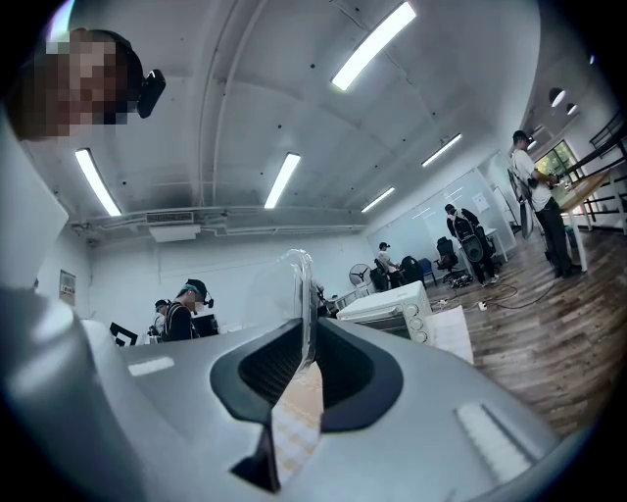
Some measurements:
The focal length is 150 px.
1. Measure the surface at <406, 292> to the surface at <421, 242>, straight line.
4.52 m.
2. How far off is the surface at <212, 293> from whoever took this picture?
2.76 m.
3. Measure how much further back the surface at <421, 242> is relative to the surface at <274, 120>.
2.01 m.
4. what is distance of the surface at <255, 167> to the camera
2.70 m.
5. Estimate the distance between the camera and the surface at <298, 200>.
4.34 m.
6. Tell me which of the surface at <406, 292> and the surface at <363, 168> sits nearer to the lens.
The surface at <406, 292>.
